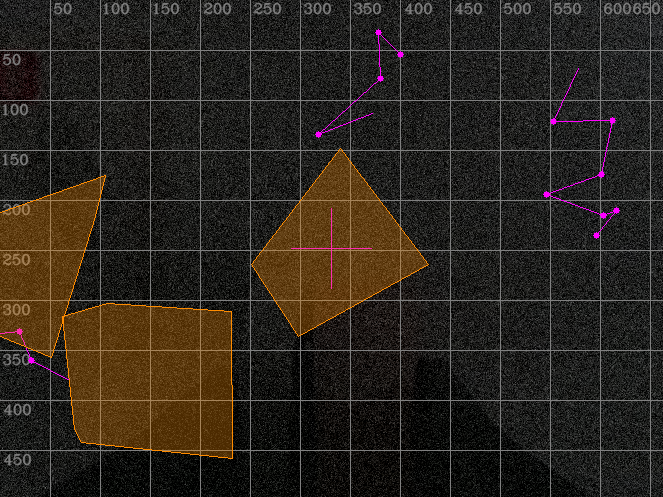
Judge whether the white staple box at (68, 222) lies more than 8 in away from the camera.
no
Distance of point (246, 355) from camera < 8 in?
yes
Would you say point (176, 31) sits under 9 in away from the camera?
yes
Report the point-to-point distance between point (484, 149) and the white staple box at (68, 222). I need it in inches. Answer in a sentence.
My estimate is 2.8 in.
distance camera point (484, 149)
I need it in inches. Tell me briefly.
5.9 in.
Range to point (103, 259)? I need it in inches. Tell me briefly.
Close to 5.7 in.
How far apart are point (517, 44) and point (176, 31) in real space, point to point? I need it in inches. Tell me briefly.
Just about 2.4 in.
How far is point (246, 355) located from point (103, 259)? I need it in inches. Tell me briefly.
About 1.3 in apart.
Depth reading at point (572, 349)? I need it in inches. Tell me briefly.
About 5.9 in from the camera.
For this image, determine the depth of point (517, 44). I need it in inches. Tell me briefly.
5.8 in or so.
